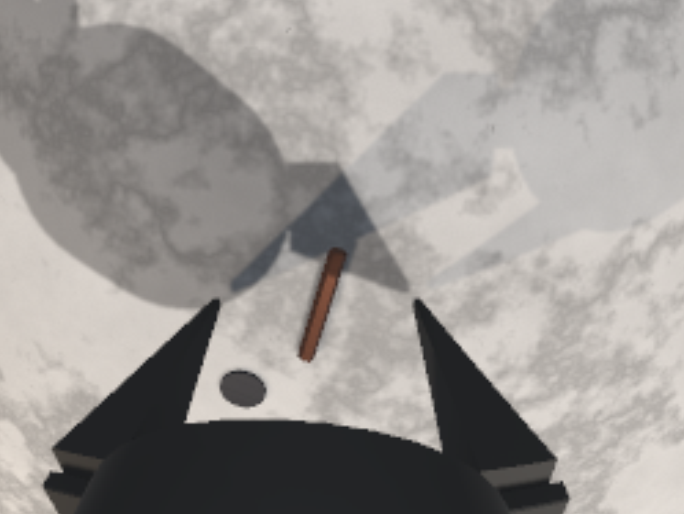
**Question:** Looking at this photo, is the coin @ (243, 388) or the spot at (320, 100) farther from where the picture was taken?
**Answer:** The coin @ (243, 388).

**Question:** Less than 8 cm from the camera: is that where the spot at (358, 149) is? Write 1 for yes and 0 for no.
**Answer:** 0

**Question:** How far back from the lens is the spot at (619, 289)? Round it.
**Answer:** 20 cm.

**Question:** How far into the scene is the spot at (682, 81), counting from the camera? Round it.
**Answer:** 16 cm.

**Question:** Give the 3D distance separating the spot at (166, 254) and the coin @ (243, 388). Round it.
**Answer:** 7 cm.

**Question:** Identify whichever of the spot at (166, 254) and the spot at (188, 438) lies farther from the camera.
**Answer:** The spot at (166, 254).

